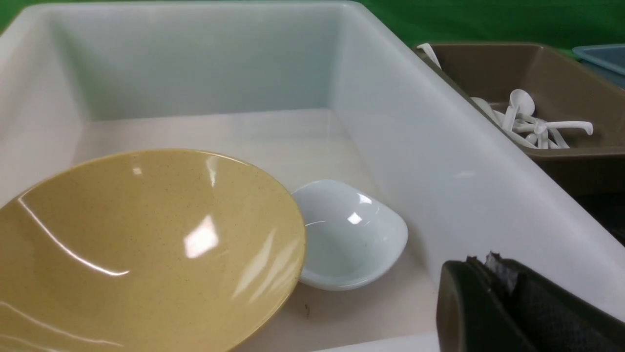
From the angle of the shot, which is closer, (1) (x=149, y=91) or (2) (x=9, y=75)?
(2) (x=9, y=75)

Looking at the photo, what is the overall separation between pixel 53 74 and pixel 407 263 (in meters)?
0.431

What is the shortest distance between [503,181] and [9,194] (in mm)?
372

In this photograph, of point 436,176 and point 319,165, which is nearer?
point 436,176

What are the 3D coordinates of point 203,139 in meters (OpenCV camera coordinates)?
(-0.143, -0.054, 0.568)

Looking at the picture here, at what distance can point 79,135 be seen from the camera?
55.2 centimetres

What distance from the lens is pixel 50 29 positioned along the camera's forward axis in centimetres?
49.8

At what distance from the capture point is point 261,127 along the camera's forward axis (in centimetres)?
60.0

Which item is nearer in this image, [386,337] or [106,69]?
[386,337]

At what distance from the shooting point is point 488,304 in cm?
9.2

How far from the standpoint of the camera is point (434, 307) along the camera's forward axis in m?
0.386

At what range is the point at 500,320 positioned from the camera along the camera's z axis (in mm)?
87

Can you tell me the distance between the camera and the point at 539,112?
68.2cm

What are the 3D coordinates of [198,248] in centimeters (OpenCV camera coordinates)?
(-10.2, 5.9, 38.9)

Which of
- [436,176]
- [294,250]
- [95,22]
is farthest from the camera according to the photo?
[95,22]

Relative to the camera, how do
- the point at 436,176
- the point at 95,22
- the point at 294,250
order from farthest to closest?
the point at 95,22, the point at 436,176, the point at 294,250

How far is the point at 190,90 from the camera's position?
1.934ft

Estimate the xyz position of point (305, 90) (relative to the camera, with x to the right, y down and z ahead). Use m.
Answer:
(-0.013, -0.129, 0.625)

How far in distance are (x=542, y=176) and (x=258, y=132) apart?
14.89 inches

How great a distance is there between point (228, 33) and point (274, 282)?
0.357 m

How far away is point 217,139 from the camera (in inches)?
22.43

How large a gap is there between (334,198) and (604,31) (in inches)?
23.11

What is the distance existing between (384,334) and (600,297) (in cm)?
16.9
